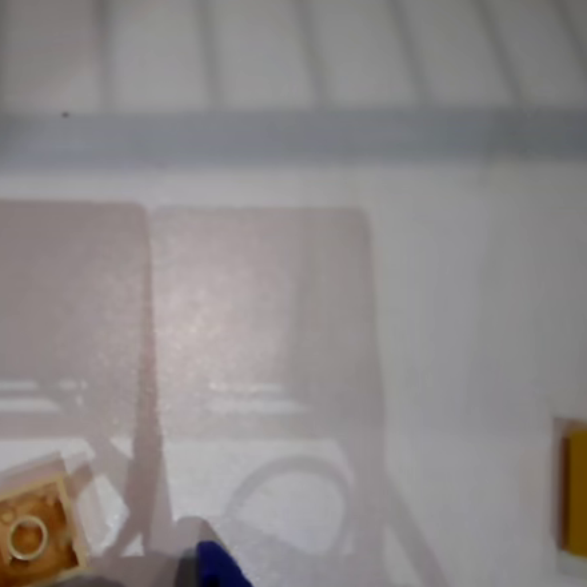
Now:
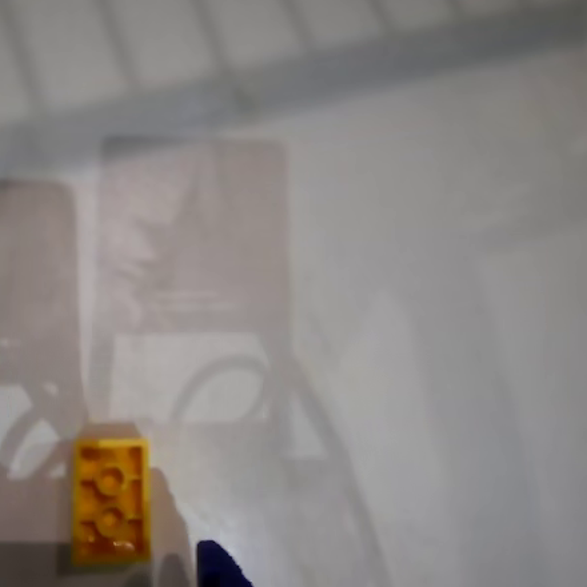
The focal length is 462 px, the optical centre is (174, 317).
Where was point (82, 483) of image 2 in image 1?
moved
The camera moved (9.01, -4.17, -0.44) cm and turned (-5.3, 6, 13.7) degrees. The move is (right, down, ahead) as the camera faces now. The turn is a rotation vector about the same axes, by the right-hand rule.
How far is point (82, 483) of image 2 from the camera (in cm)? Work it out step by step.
Same point in image 1: it moved, so can't triangulate
Estimated depth ≈ 13.2 cm
